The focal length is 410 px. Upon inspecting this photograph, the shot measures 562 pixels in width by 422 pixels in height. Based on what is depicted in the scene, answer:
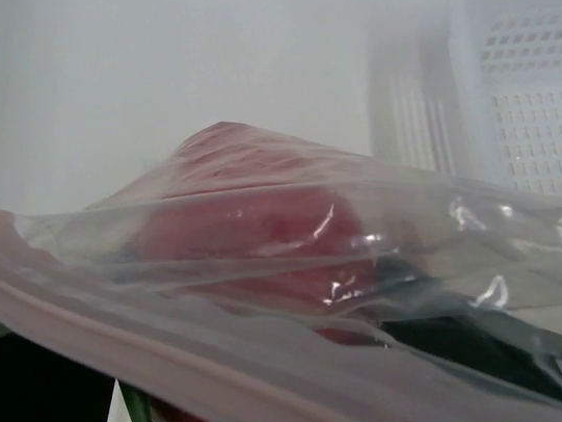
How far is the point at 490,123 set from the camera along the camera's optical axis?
0.243 m

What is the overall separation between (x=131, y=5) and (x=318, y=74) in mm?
218

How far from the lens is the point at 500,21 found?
1.003 ft

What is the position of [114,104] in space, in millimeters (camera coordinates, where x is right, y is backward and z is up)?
(-159, -381, 102)

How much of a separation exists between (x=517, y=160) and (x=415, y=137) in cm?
8.4

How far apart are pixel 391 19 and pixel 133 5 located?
10.50 inches

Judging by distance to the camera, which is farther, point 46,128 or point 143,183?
point 46,128

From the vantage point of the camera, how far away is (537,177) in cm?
33.4

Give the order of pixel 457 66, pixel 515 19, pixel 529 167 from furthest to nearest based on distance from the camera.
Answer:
pixel 529 167, pixel 515 19, pixel 457 66

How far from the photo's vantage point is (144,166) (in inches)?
14.06

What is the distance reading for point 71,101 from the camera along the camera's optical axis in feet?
1.263

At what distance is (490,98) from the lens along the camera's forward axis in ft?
1.177

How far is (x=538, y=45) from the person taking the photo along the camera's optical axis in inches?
13.02

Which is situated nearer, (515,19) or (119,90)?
(515,19)

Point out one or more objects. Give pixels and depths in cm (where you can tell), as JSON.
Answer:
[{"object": "pinkish zip strip", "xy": [143, 340]}, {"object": "white perforated wall", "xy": [528, 109], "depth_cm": 35.5}]

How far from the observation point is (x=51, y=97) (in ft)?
1.273

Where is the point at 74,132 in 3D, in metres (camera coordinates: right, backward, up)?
(-0.194, -0.373, 0.074)

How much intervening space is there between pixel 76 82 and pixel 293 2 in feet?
0.760
